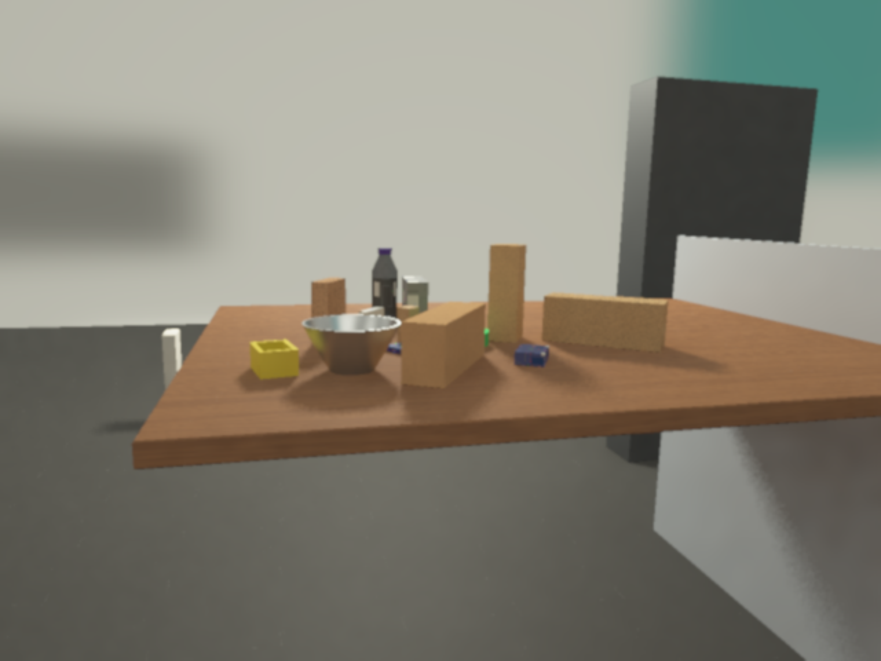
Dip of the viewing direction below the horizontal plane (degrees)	10
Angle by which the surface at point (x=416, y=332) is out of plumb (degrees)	0
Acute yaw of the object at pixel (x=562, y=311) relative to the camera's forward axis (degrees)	65
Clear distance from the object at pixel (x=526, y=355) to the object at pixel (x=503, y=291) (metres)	0.109
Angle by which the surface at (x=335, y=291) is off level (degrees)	90
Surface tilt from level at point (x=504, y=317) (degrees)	90
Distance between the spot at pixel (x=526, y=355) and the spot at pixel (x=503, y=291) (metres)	0.198
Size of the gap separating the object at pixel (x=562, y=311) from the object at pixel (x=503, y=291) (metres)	0.039
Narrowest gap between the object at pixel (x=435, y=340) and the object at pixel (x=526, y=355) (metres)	0.058
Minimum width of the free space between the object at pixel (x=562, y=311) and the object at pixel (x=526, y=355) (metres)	0.142
